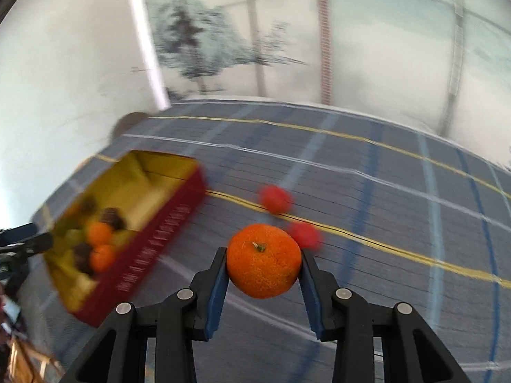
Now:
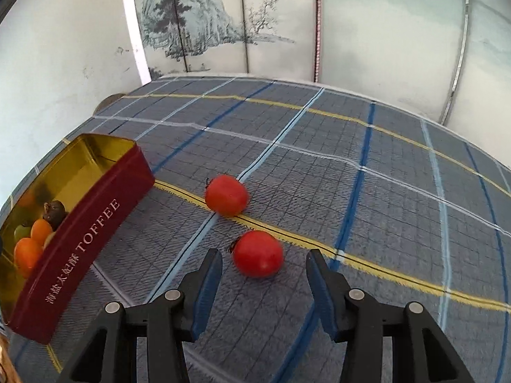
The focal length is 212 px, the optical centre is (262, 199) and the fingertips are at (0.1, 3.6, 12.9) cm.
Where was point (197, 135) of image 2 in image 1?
[235, 154]
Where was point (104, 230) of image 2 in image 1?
[176, 229]
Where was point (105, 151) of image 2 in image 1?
[148, 166]
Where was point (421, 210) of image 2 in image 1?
[417, 206]
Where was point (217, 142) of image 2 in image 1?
[255, 160]
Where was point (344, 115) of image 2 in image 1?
[354, 135]
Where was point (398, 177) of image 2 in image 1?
[400, 183]
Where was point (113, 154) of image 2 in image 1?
[157, 169]
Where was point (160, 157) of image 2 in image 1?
[208, 172]
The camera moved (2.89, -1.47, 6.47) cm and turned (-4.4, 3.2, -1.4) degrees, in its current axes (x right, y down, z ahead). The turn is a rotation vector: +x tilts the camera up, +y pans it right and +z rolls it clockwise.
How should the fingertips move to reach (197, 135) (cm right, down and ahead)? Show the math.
Same point in image 1: (235, 154)
Lens distortion: too large to triangulate
Depth by eye ≈ 26.7 cm
Right of the camera ≈ -8.8 cm
Down from the camera ≈ -8.7 cm
Offset = (right, down, depth) - fingertips = (-8.8, -8.7, 26.7) - (0.1, 3.6, 12.9) = (-8.9, -12.3, 13.8) cm
If I closed now, would that point be between the fingertips? no
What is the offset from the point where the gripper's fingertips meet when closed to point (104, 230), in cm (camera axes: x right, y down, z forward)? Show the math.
Same point in image 1: (176, 229)
Lens distortion: too large to triangulate
Depth by eye ≈ 15.4 cm
Right of the camera ≈ -14.6 cm
Down from the camera ≈ 2.8 cm
Offset = (right, down, depth) - fingertips = (-14.6, 2.8, 15.4) - (0.1, 3.6, 12.9) = (-14.7, -0.8, 2.5) cm
If I closed now, would that point be between the fingertips? no
